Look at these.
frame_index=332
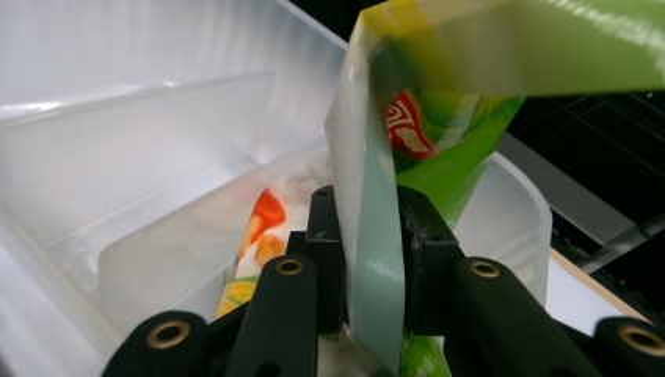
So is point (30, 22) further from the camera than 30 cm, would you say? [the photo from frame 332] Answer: no
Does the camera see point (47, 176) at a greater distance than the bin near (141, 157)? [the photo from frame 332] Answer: no
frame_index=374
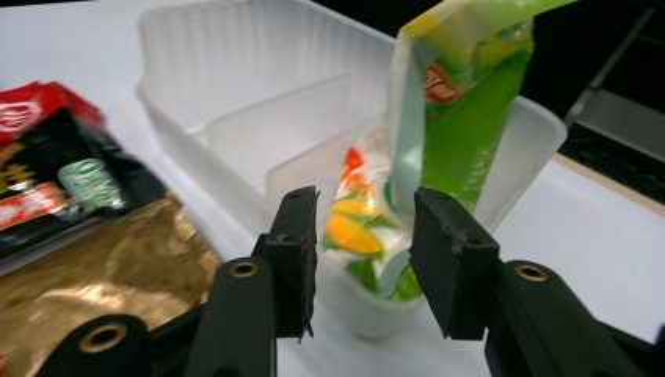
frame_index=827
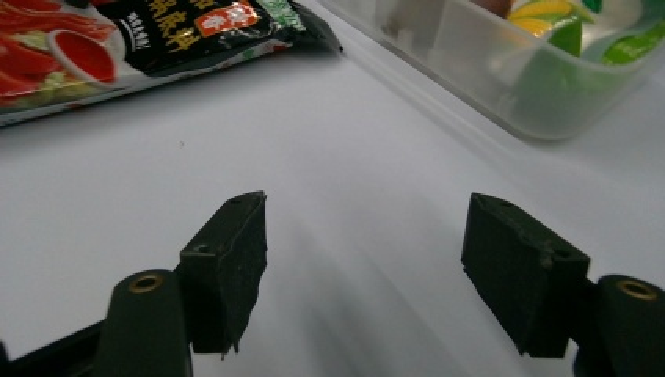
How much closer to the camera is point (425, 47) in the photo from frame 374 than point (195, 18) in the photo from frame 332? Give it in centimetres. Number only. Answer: 9.8
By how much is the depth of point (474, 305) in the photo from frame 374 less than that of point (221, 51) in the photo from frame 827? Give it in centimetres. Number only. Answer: 10.8
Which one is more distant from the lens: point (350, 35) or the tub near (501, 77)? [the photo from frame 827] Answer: point (350, 35)
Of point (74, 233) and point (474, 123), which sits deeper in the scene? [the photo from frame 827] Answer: point (474, 123)
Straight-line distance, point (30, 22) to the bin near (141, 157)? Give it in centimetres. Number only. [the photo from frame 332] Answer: 8.3
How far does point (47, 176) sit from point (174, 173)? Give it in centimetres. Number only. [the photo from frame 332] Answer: 6.1
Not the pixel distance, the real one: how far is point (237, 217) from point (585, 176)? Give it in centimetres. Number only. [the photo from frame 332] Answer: 164.3
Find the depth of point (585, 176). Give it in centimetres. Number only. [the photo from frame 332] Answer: 137.5
